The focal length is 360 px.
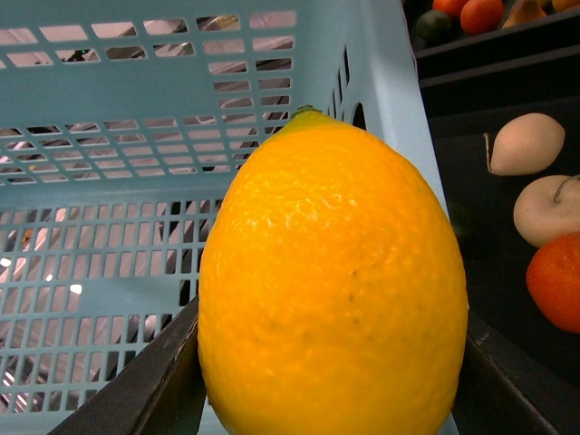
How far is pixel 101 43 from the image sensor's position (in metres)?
0.205

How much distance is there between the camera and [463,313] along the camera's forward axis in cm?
7.1

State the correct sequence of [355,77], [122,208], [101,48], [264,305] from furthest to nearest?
[122,208] → [101,48] → [355,77] → [264,305]

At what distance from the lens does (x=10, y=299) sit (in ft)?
1.015

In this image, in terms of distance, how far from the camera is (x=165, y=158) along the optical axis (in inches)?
12.70

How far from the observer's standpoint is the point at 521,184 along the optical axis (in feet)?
1.604

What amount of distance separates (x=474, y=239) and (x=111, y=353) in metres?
0.437

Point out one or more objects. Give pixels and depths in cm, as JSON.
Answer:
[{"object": "smooth yellow oval lemon", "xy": [330, 280], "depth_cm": 6.2}]

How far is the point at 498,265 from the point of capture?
439mm

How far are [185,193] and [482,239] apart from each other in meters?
0.377

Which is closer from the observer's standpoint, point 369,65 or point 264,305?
point 264,305

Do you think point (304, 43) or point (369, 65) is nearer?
point (369, 65)

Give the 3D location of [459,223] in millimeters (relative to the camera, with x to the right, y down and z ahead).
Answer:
(216, 2, 458)

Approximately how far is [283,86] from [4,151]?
22.7 centimetres

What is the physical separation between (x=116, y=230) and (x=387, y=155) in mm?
296

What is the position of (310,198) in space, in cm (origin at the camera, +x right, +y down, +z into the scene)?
(0.4, -0.4, 6.6)

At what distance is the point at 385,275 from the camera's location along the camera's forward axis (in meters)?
0.063

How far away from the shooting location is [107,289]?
0.300 m
